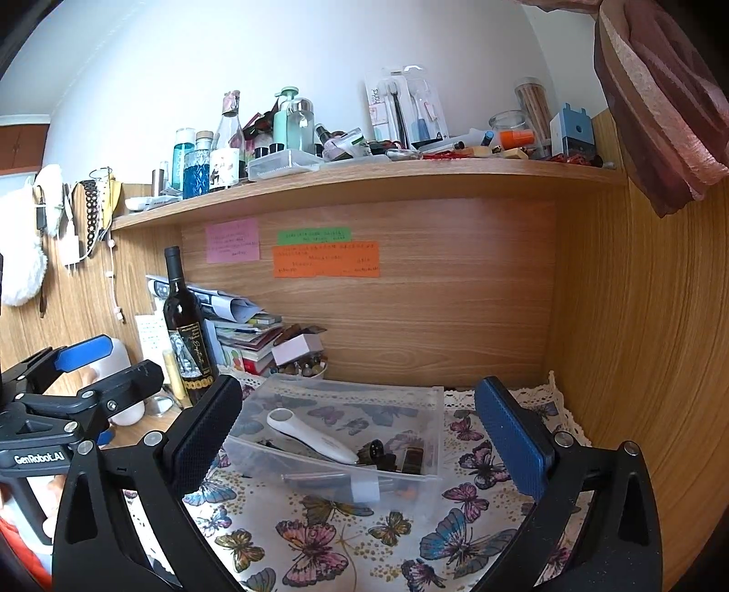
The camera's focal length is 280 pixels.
The spot at pixel <416, 415> sits 0.406m from the camera.
From where the picture was taken, the spot at pixel <140, 311> is about 0.454m away.
From the spot at pixel <140, 311> to the spot at pixel <416, 415> it is 0.565m.
The z-distance from the camera to the spot at pixel <234, 524> is 0.210m.
From the look of it, the spot at pixel <354, 489> is 0.239m from the camera.
Of the spot at pixel <213, 278> and the spot at pixel <261, 118>, the more remote from the camera is the spot at pixel <213, 278>.
The photo places the spot at pixel <230, 319> at a depth of 0.459m.
